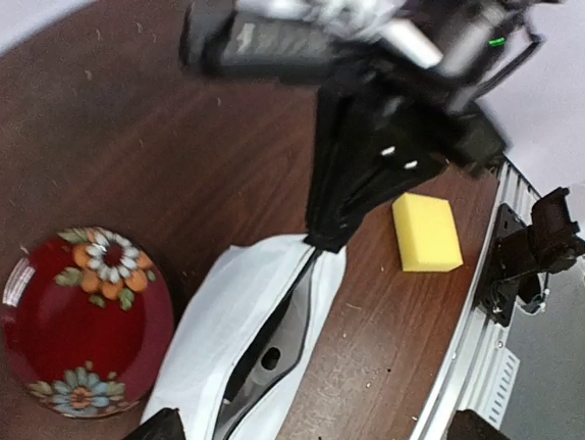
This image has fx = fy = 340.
Someone says the yellow sponge is nearer to the camera than the white pouch. Are they right? -> no
To get the yellow sponge more centred, should the arm rotate the camera a bit left? -> no
To get the yellow sponge out of the picture by the shortest sideways route, do I slide it left or right? -> right
Which would a lidar pulse from the camera bounce back from sooner: the yellow sponge or the white pouch? -> the white pouch
Which side of the image is free of the red patterned plate seen at (88, 315), right or left? -> right
